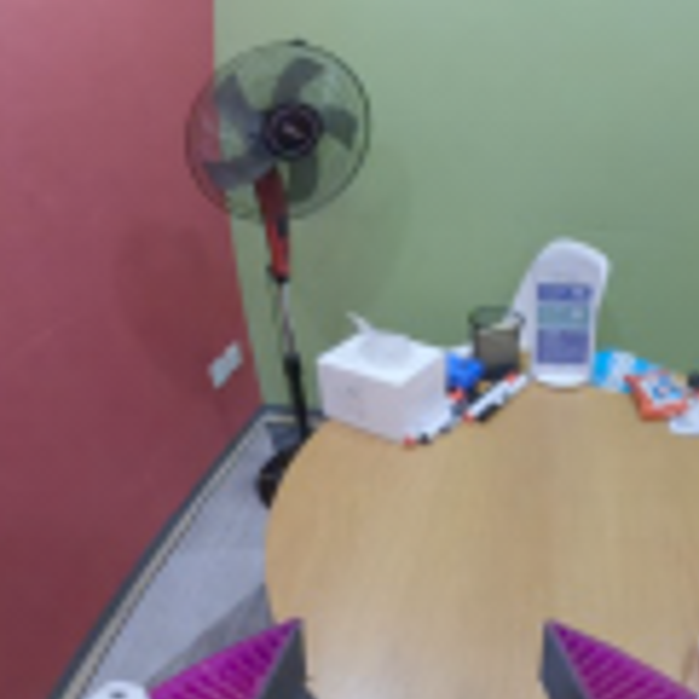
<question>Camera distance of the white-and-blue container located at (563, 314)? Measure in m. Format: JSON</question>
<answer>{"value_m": 0.733}</answer>
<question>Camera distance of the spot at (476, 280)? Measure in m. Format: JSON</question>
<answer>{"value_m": 1.570}</answer>
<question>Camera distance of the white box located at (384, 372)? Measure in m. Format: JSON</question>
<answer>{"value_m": 0.665}</answer>
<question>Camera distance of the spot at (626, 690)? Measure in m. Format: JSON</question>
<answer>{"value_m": 0.087}</answer>
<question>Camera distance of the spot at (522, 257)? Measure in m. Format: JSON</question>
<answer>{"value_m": 1.486}</answer>
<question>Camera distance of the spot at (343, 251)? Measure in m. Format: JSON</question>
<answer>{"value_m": 1.670}</answer>
